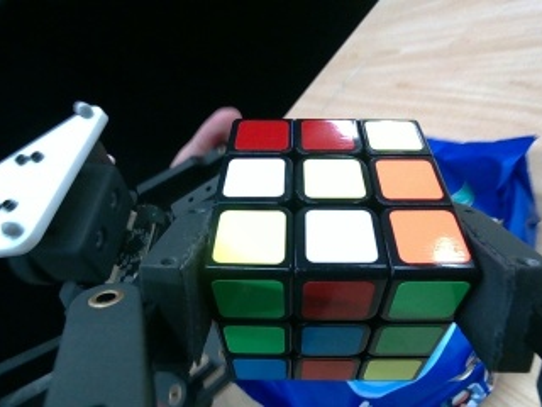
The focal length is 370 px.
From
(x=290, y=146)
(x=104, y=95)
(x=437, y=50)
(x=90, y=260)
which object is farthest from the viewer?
(x=104, y=95)

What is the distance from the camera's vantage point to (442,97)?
31.3cm

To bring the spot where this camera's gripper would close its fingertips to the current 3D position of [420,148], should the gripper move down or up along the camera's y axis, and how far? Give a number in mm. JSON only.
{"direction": "up", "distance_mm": 22}

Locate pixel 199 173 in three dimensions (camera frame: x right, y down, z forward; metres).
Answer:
(-0.036, -0.015, 0.189)

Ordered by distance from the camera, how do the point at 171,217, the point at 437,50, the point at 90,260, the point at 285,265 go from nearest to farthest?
the point at 285,265, the point at 90,260, the point at 171,217, the point at 437,50

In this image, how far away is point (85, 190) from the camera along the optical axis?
0.522 ft

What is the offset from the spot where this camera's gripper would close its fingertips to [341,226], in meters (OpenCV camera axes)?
(-0.001, -0.001, -0.028)

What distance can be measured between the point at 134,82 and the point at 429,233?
1.015 metres

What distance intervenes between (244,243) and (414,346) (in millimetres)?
53

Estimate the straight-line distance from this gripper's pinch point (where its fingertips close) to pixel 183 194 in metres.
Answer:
0.101

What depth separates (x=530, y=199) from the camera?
186mm

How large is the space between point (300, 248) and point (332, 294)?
0.012m

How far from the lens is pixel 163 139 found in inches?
40.63

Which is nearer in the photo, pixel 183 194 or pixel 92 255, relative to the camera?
pixel 92 255

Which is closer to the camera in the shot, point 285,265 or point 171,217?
point 285,265

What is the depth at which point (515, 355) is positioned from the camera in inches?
2.71

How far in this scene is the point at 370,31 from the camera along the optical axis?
48.5 centimetres

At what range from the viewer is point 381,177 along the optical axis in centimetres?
9.3

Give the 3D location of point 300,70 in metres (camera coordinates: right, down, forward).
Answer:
(0.093, -0.412, 1.135)

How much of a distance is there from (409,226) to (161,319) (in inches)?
2.22

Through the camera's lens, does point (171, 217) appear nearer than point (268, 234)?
No

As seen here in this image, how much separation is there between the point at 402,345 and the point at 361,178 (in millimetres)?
44

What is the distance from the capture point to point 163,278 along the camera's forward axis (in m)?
0.069

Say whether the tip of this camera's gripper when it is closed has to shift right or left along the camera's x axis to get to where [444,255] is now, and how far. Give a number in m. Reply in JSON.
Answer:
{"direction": "right", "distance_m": 0.021}

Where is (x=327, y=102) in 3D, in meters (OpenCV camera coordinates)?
(0.070, -0.123, 0.446)

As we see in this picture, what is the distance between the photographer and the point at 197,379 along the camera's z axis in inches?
5.29

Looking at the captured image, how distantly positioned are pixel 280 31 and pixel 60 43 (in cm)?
56.7
